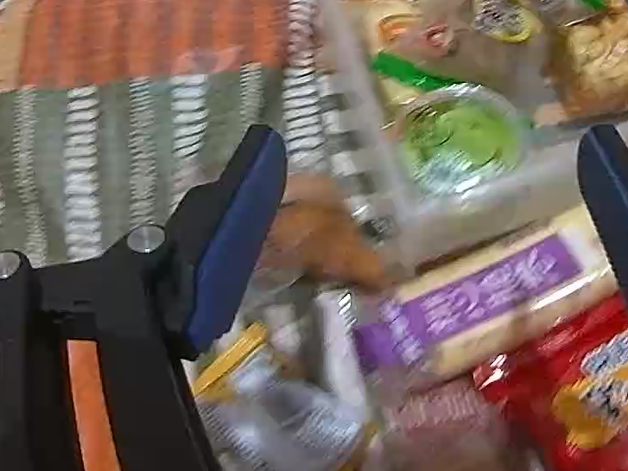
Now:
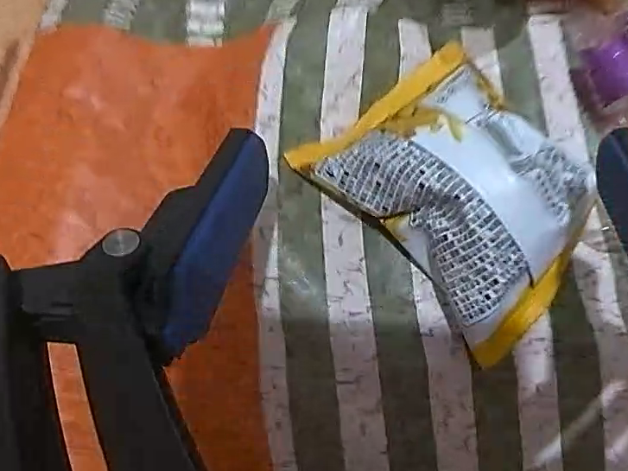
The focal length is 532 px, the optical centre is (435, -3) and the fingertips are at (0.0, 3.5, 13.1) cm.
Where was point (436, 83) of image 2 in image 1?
[241, 359]
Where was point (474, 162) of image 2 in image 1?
[252, 429]
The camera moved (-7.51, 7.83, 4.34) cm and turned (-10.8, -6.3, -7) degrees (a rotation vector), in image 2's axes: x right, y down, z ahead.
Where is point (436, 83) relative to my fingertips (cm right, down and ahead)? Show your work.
Match in image 1: (241, 359)
Lens distortion: too large to triangulate
Depth by eye: about 15.3 cm
Right of the camera = (x - centre x) * depth / focal length = (436 - 435) * 15.3 / 532 = 0.0 cm
Down from the camera = (y - centre y) * depth / focal length = (83 - (-3)) * 15.3 / 532 = 2.5 cm
From the fingertips = (right, down, depth) - fingertips = (0.0, 2.5, 15.3) - (0.0, 3.5, 13.1) = (0.0, -1.0, 2.2) cm
Between the fingers? no
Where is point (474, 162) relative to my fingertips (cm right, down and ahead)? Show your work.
Match in image 1: (252, 429)
Lens distortion: too large to triangulate
Depth by eye: about 12.7 cm
Right of the camera: about 1.0 cm
Down from the camera: about 4.1 cm
From the fingertips = (right, down, depth) - fingertips = (1.0, 4.1, 12.7) - (0.0, 3.5, 13.1) = (1.0, 0.6, -0.4) cm
Between the fingers? yes
